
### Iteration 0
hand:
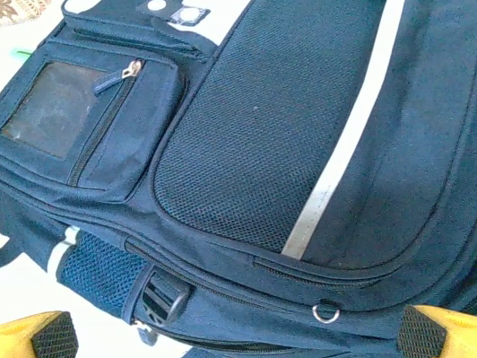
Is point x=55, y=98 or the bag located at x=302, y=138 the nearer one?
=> the bag located at x=302, y=138
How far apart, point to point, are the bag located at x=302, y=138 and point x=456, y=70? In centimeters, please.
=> ~10.0 centimetres

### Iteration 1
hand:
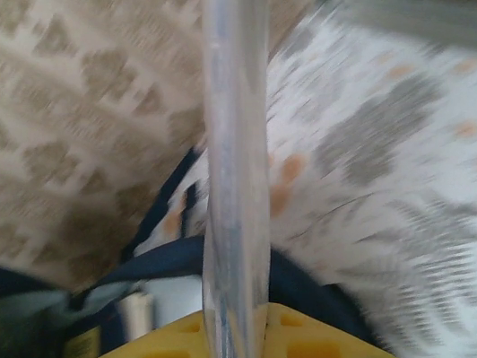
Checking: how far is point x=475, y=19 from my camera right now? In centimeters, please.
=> ~32.0 centimetres

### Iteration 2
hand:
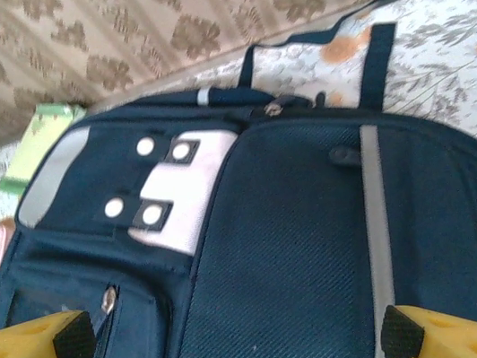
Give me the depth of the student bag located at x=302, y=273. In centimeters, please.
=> ~19.9 centimetres

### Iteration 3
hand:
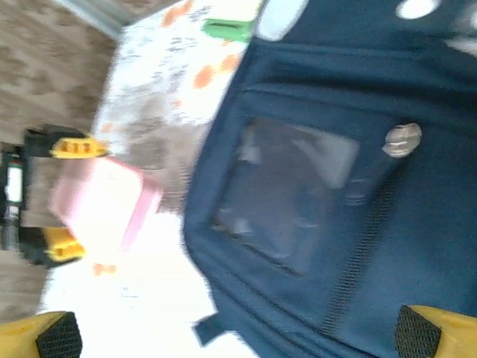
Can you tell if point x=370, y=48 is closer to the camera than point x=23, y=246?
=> yep
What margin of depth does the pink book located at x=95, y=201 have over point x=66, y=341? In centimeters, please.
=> ~26.4 centimetres

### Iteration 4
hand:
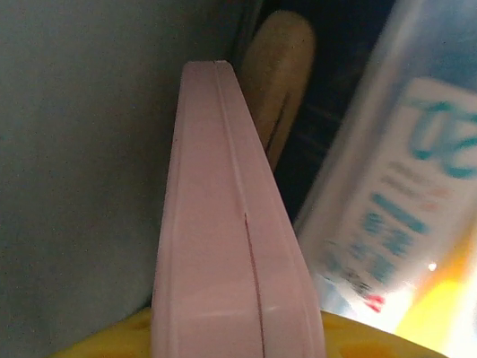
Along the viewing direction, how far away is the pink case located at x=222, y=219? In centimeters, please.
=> ~7.5 centimetres
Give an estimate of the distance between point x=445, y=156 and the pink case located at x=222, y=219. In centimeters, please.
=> ~11.0 centimetres

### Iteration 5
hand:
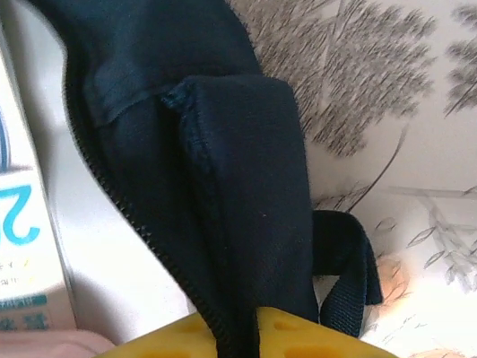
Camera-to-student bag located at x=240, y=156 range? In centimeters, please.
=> ~9.2 centimetres
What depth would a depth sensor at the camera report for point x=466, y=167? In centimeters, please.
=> ~11.5 centimetres
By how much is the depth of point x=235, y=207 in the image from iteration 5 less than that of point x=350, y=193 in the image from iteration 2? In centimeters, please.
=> 12.4 centimetres
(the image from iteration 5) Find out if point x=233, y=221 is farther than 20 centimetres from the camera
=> nope
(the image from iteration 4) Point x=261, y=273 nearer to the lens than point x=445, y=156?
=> yep
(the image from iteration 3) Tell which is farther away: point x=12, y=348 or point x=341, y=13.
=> point x=341, y=13
